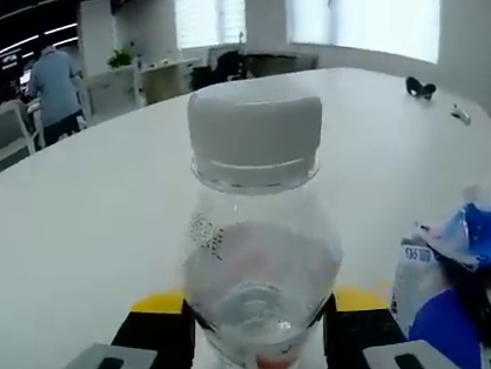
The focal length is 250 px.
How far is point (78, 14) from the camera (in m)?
3.436
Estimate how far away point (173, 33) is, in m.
3.816
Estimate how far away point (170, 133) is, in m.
0.553
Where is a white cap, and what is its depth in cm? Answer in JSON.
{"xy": [254, 128], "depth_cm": 5.1}
